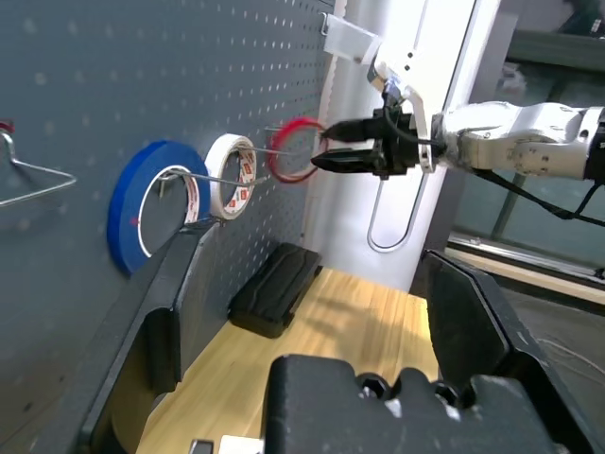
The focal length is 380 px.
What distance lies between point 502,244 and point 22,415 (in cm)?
225.6

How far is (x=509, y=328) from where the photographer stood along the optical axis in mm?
86

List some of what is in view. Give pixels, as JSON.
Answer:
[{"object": "thin red tape ring", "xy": [280, 156]}]

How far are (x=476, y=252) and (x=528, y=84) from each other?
872 millimetres

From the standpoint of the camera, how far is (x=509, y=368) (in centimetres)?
8.2

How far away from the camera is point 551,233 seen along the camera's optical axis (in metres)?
1.97

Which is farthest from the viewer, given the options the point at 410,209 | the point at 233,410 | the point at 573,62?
the point at 573,62

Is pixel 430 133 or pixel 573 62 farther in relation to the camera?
pixel 573 62

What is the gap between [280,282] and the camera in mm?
554

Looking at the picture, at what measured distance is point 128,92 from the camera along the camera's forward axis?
26.1cm

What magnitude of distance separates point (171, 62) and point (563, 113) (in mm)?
371

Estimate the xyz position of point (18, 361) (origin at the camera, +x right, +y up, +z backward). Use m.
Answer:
(-0.162, -0.078, -0.216)

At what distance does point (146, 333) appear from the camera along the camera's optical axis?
0.08 meters

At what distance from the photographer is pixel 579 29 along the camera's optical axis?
1662 mm

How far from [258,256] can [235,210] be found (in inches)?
6.74

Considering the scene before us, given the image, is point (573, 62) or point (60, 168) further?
point (573, 62)

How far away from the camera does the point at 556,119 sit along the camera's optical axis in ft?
1.19

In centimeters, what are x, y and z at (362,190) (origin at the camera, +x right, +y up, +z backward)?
(15.7, 9.2, -91.6)
